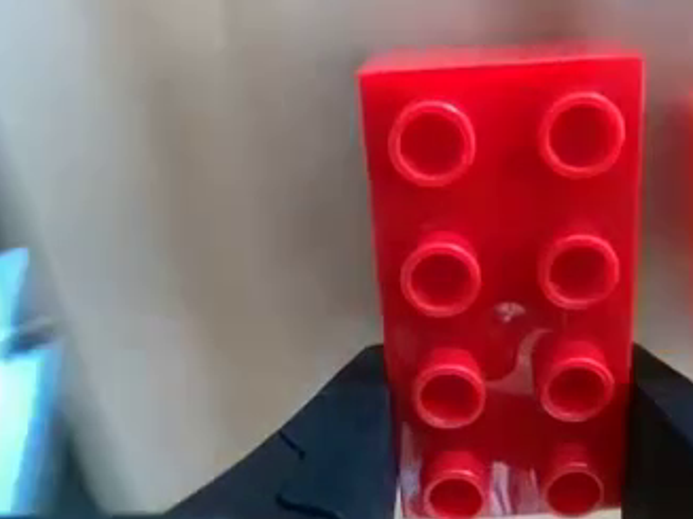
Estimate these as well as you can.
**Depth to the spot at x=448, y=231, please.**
7.7 cm

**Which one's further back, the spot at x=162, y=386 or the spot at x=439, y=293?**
the spot at x=162, y=386

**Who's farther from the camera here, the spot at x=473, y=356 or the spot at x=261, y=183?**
the spot at x=261, y=183

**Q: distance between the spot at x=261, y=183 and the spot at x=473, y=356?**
4.6 cm

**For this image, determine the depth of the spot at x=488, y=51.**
8.3 cm

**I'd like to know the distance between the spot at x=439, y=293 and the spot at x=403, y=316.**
0.6 cm

